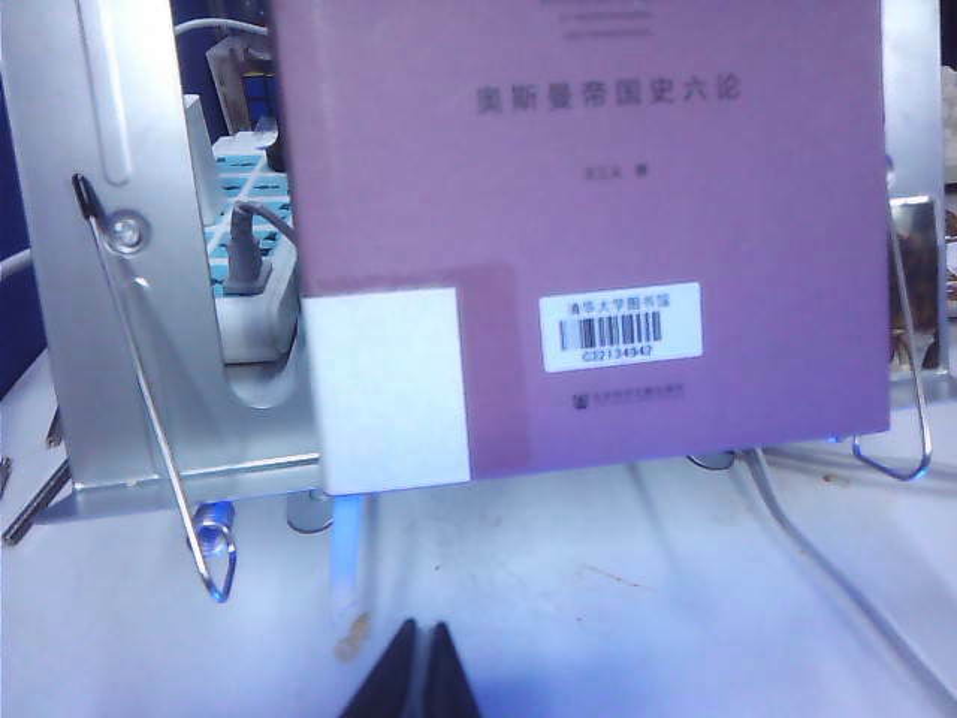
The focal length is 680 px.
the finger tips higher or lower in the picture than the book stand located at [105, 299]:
lower
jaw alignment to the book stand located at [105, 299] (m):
left by 0.095 and up by 0.005
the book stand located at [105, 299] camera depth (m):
0.182
